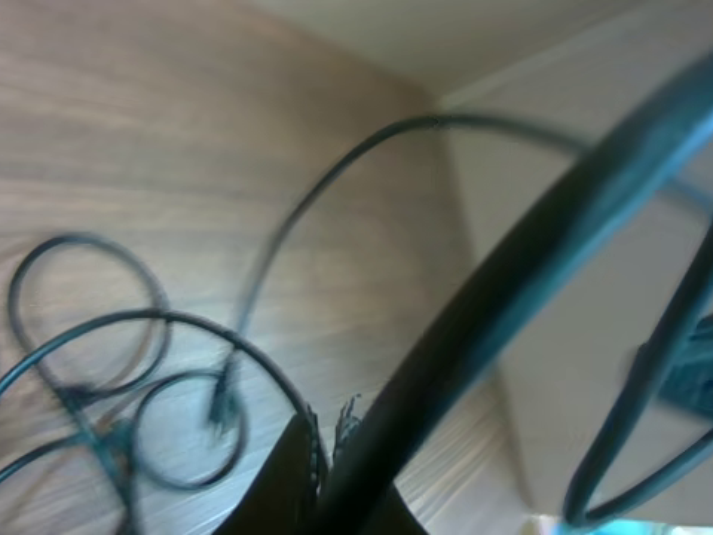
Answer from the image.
Q1. Pixel (324, 407): more than 30 inches from the lens or not? Answer yes or no.
A1. no

Q2. From the camera, how far is pixel (370, 361) in inches? Just the number.
A2. 23

Q3. Check: pixel (467, 422) nearer than 10 inches to camera? Answer yes or no.
A3. no

Q4. Out of pixel (373, 82) and pixel (248, 23), which is closer in?
A4. pixel (248, 23)

